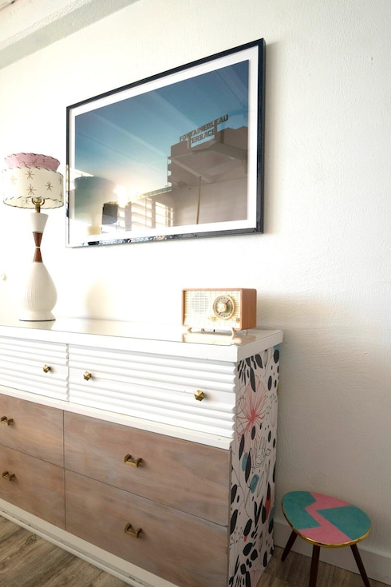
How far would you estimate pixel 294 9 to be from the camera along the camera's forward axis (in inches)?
58.7

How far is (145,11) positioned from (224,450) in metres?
2.05

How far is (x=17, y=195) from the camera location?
167 centimetres

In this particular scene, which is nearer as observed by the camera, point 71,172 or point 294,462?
point 294,462

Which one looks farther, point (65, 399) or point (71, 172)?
point (71, 172)

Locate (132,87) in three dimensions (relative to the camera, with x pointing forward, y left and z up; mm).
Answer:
(1845, 321, 1033)

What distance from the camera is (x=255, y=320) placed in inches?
52.3

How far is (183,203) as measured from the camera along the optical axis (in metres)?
1.70

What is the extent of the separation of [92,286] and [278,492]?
1.38 metres

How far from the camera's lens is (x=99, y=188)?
6.42 ft

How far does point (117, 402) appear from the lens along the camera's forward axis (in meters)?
1.23

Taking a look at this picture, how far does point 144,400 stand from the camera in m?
1.17

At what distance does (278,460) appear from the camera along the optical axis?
1478 mm

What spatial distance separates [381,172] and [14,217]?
2142 millimetres

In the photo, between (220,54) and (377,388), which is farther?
(220,54)

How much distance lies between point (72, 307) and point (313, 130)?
4.97 feet

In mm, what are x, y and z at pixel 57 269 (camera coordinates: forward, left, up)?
(2134, 843, 142)

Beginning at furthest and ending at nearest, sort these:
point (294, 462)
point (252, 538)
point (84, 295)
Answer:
point (84, 295), point (294, 462), point (252, 538)

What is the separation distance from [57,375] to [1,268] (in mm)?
1416

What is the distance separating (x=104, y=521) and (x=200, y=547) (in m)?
0.40

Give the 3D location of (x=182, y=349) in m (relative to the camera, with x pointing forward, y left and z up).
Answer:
(1.06, 0.04, -0.17)

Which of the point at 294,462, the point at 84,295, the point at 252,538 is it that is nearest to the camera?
the point at 252,538

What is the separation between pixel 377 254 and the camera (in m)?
1.34
